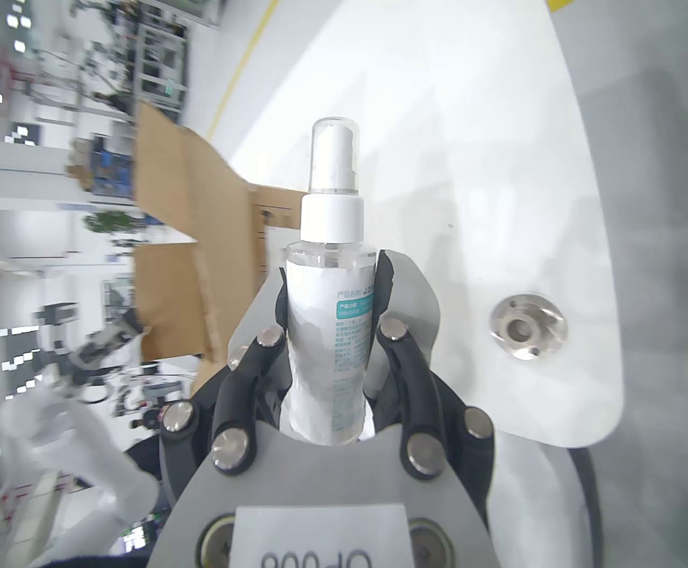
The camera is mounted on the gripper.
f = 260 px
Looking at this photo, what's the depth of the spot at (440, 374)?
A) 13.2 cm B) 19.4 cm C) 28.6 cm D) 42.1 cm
C
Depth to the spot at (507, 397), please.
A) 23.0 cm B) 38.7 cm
A
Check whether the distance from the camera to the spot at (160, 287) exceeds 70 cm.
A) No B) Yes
A
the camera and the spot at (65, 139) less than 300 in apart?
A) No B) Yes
B
